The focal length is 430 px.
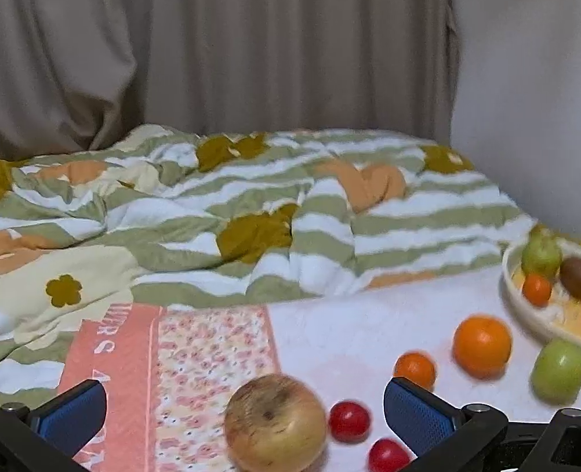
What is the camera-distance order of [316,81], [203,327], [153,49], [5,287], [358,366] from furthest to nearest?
1. [316,81]
2. [153,49]
3. [5,287]
4. [203,327]
5. [358,366]

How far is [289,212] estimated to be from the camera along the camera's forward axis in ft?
3.07

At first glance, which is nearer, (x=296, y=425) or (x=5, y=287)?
(x=296, y=425)

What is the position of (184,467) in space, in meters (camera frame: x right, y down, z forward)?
(-0.076, 0.168, 0.277)

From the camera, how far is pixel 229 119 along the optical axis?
147.9cm

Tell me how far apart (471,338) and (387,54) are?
1.36 meters

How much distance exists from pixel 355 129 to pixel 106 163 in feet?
3.01

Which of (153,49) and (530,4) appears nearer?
(530,4)

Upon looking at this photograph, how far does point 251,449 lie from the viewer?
0.25 m

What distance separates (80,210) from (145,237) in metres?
0.20

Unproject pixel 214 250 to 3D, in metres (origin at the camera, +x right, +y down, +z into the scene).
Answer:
(-0.143, 0.026, 0.814)

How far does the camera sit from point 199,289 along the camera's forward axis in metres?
0.73

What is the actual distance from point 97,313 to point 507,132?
122.7 cm

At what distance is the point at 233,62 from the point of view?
135.6 centimetres

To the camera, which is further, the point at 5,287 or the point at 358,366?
the point at 5,287

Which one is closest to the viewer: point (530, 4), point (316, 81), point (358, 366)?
point (358, 366)

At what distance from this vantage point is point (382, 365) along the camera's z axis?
1.220 feet

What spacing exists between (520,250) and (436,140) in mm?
1150

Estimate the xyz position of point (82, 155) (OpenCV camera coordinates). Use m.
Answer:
(-0.631, -0.262, 1.213)

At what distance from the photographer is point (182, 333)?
39.4 centimetres

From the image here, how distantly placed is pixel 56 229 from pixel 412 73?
51.44 inches

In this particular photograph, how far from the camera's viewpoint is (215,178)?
109.1cm

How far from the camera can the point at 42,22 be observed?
1008mm
